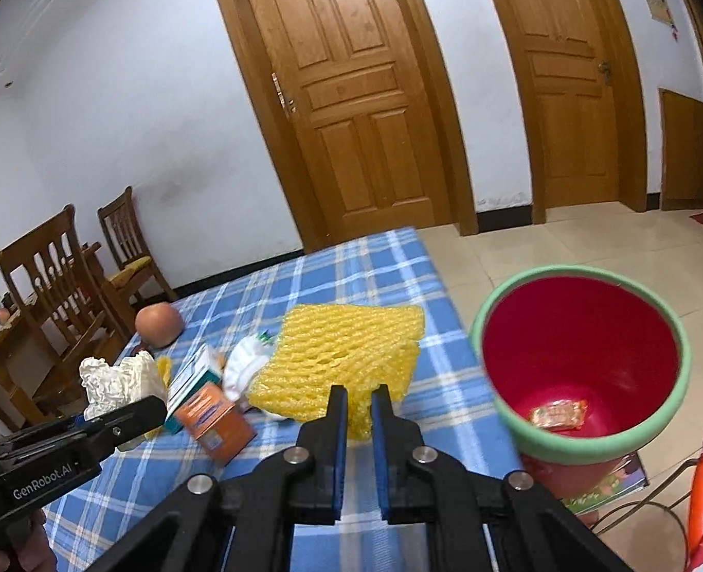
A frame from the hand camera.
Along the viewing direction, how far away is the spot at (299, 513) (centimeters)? Close to 6.1 cm.
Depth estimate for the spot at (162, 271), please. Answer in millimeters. The camera is 1927 mm from the spot at (162, 271).
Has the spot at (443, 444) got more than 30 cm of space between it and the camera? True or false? false
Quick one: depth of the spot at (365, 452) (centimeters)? Looks like 20.0 cm.
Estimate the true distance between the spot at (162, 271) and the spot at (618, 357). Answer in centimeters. I'd say 234.4 cm.
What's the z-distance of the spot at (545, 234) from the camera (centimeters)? I'd say 148.2 cm.
